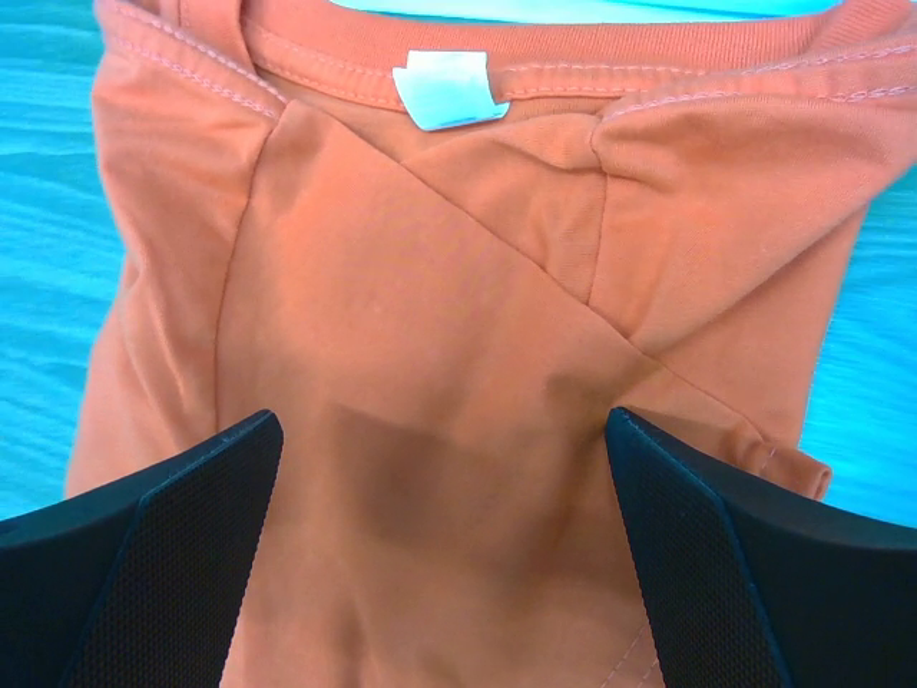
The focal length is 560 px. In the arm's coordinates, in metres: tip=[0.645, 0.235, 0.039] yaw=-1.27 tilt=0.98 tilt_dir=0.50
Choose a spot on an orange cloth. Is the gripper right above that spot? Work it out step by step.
Orange cloth: pixel (444, 301)
Where the gripper would land: (450, 419)
Error right in the image ≈ 0.000 m
Error up in the image ≈ 0.033 m
Image right, in the arm's axes = (cos(yaw), sin(yaw)) = (cos(-1.27), sin(-1.27)) = (0.296, -0.955)
Image up, in the arm's axes = (-sin(yaw), cos(yaw)) = (0.955, 0.296)
Move = error right * image right + error up * image up = 0.000 * (0.296, -0.955) + 0.033 * (0.955, 0.296) = (0.032, 0.010) m
Goal = tip + move = (0.645, 0.235) + (0.032, 0.010) = (0.677, 0.245) m
Distance to move = sqrt(0.032^2 + 0.010^2) = 0.034 m
Lined up (within 0.02 m)? 0.034 >= 0.02, so no
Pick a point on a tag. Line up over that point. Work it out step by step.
Tag: pixel (444, 86)
Where the gripper would land: (450, 419)
Error right in the image ≈ 0.001 m
Error up in the image ≈ 0.094 m
Image right, in the arm's axes = (cos(yaw), sin(yaw)) = (cos(-1.27), sin(-1.27)) = (0.296, -0.955)
Image up, in the arm's axes = (-sin(yaw), cos(yaw)) = (0.955, 0.296)
Move = error right * image right + error up * image up = 0.001 * (0.296, -0.955) + 0.094 * (0.955, 0.296) = (0.090, 0.027) m
Goal = tip + move = (0.645, 0.235) + (0.090, 0.027) = (0.735, 0.262) m
Distance to move = sqrt(0.090^2 + 0.027^2) = 0.094 m
Lined up already (within 0.02 m)? 0.094 >= 0.02, so no
